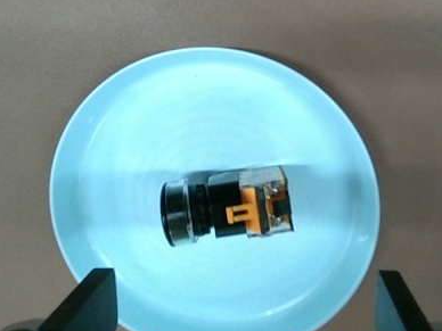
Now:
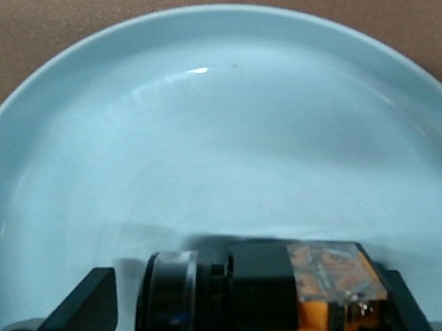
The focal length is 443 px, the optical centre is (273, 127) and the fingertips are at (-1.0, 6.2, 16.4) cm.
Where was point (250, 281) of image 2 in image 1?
[216, 186]
